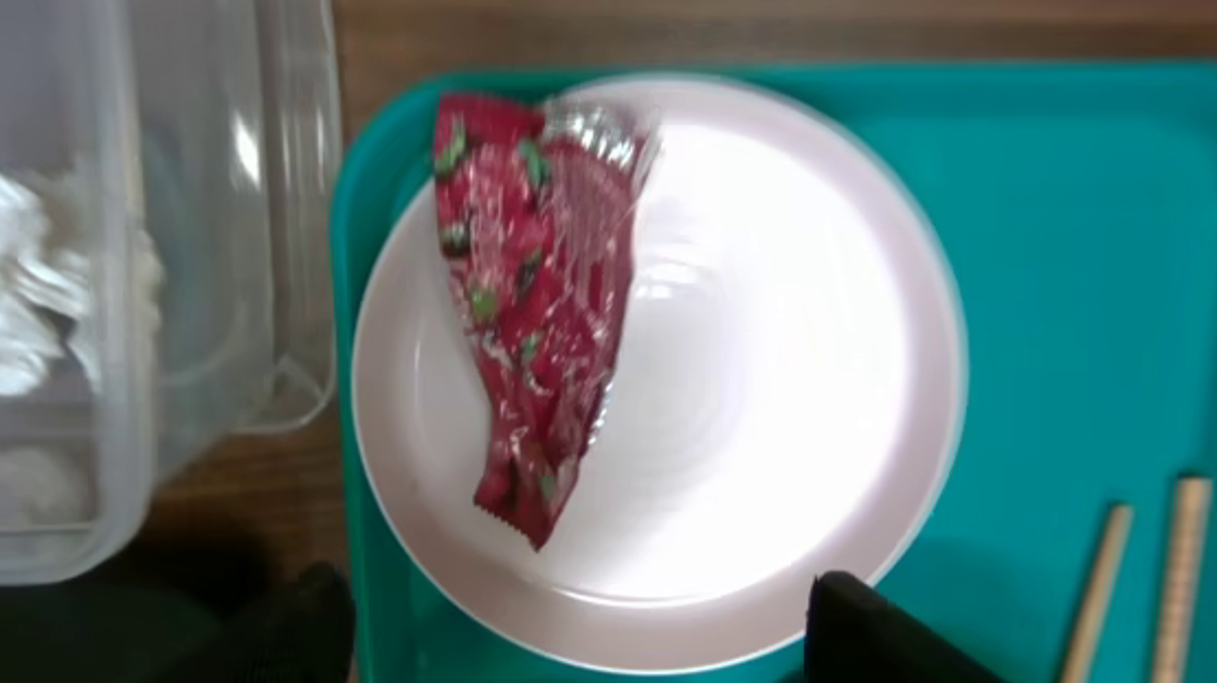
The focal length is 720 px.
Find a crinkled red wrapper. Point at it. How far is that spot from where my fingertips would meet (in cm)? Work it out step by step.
Where the fingertips would meet: pixel (575, 599), depth ~ 9.5 cm
Crinkled red wrapper: pixel (539, 198), depth ~ 19.3 cm
Forward = object depth - fingertip depth = 19.3 - 9.5 = 9.8 cm
Right of the fingertips ~ -1.1 cm
Down from the fingertips ~ -7.4 cm
Distance = sqrt(forward**2 + right**2 + down**2) = sqrt(9.8**2 + (-1.1)**2 + (-7.4)**2) = 12.3 cm
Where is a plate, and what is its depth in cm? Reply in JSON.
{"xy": [767, 462], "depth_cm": 23.8}
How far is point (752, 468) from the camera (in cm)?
23.8
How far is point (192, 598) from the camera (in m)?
0.246
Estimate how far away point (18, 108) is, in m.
0.222
